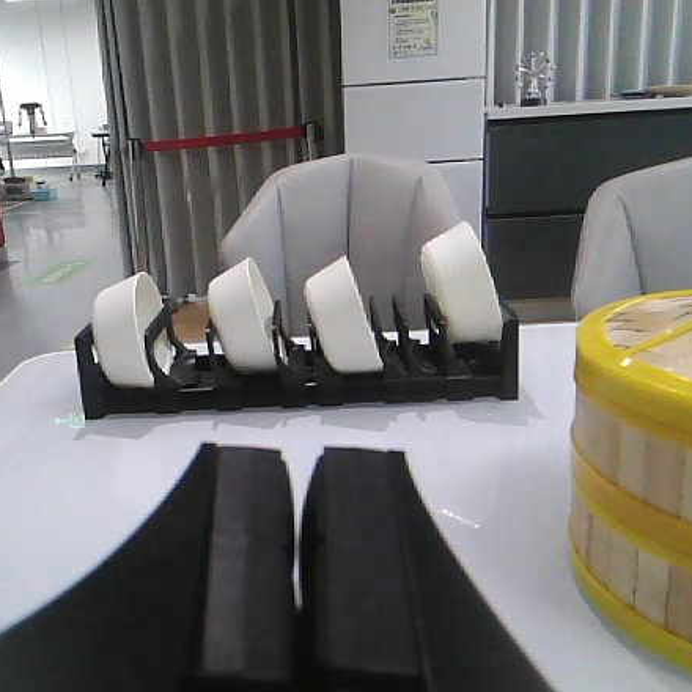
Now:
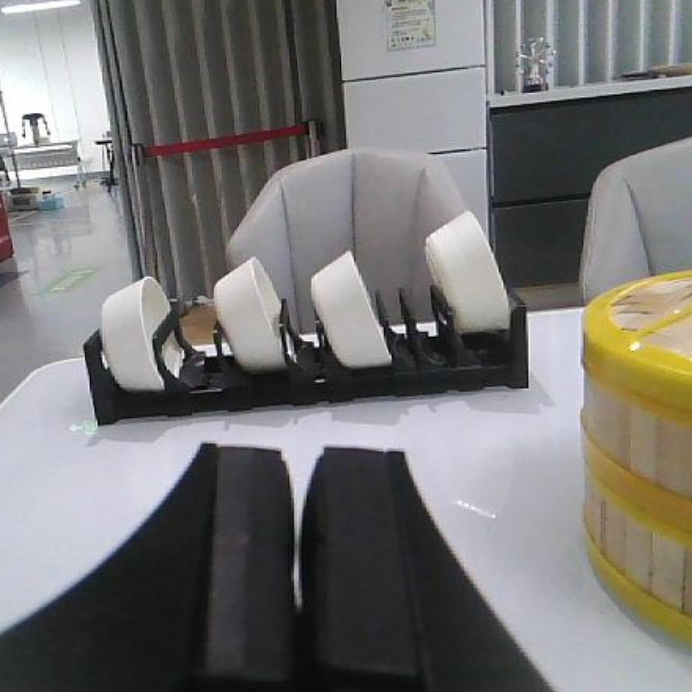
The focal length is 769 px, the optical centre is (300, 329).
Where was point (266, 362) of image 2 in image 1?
[257, 363]
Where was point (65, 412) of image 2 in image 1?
[52, 405]
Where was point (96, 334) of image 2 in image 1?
[88, 327]
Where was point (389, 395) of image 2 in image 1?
[378, 401]
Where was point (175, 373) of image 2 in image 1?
[165, 370]
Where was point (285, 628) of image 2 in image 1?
on the gripper
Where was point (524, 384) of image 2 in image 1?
[513, 396]
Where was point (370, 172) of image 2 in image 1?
[367, 177]
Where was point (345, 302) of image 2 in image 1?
[338, 307]
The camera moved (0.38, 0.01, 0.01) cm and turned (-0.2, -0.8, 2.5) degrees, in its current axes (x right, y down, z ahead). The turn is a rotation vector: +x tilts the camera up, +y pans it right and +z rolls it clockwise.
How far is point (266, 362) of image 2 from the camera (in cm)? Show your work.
Same point in image 1: (257, 363)
Lens distortion: small
With the camera's turn undone = (257, 363) rotated by (0.2, 0.8, -2.5) degrees = (269, 362)
Shift in x = 269 - 266 = 3 px, too small to triangulate
Depth by eye ≈ 73.0 cm
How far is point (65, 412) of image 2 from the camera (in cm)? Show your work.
Same point in image 1: (52, 405)
Lens distortion: small
With the camera's turn undone = (52, 405) rotated by (0.2, 0.8, -2.5) degrees = (67, 412)
Shift in x = 67 - 65 = 2 px, too small to triangulate
Depth by eye ≈ 76.6 cm
